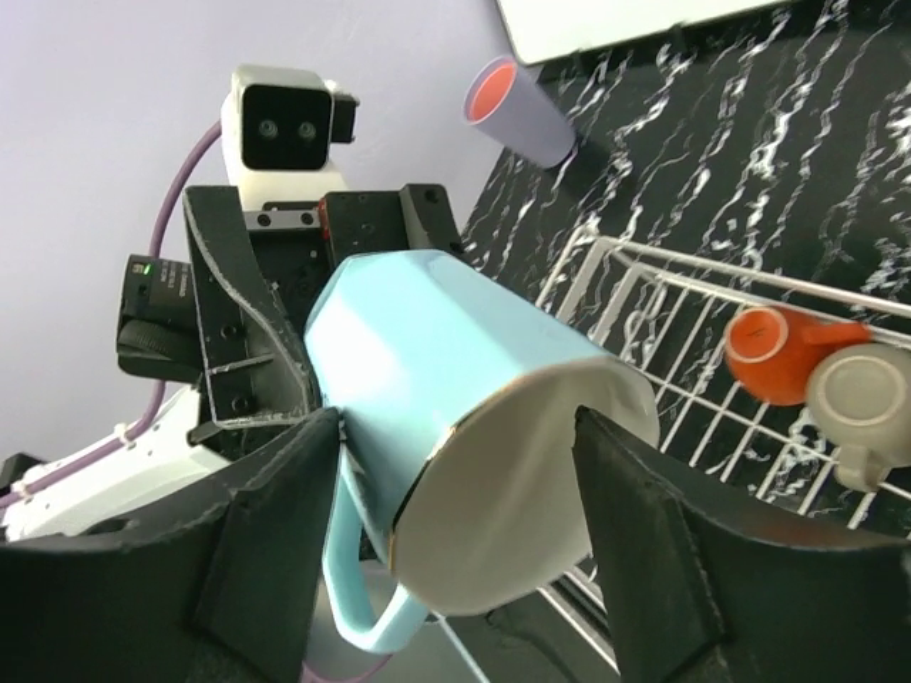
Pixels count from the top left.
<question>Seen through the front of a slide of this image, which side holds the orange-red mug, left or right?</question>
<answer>Right.</answer>
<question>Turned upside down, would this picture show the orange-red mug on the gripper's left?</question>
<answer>Yes.</answer>
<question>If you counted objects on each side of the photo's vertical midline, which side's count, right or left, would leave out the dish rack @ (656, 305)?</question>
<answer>Left.</answer>
